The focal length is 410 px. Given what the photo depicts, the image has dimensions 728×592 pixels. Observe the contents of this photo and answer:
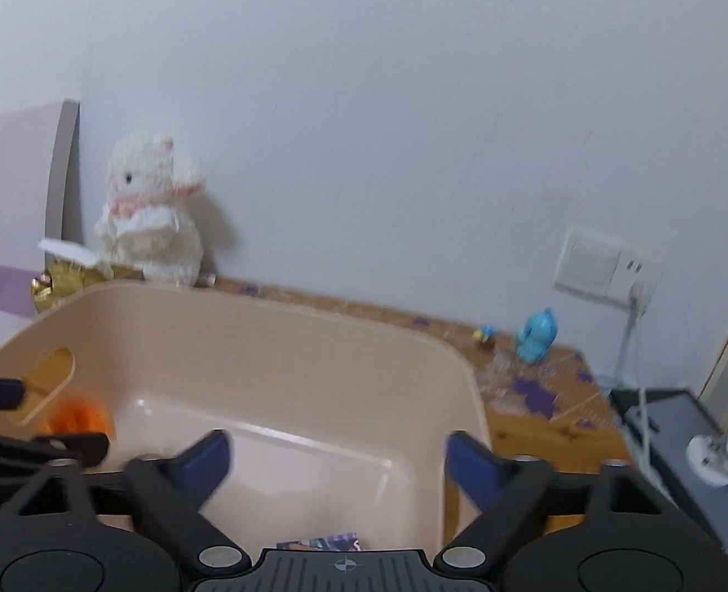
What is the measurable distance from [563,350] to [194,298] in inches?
19.94

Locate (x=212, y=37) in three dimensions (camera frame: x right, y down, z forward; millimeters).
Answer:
(-205, -372, 473)

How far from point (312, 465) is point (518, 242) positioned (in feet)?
1.322

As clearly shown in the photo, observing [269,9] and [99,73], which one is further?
[99,73]

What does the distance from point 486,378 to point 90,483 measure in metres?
0.448

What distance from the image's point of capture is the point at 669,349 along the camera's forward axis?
0.557m

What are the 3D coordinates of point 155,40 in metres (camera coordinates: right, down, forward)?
(-0.302, -0.397, 0.477)

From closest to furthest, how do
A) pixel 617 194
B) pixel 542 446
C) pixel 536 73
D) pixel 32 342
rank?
pixel 32 342 → pixel 542 446 → pixel 536 73 → pixel 617 194

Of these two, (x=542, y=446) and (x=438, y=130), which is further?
(x=438, y=130)

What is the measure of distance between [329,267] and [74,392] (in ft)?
1.281

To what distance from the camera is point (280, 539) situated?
23.8cm

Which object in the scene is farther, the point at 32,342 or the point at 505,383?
the point at 505,383

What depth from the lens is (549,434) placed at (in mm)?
386

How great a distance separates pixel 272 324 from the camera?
0.297 meters

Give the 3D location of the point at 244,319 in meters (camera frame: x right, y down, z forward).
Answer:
(-0.089, 0.016, 0.299)

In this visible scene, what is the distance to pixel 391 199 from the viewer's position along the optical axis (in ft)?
1.781

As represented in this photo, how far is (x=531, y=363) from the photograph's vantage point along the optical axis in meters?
0.514

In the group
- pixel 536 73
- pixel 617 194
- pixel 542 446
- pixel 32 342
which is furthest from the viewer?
pixel 617 194

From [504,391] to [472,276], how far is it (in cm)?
18.2

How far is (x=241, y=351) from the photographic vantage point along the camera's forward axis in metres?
0.308

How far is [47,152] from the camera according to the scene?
499 mm

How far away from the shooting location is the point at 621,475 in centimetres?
7.6

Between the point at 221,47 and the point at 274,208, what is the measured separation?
0.253 metres
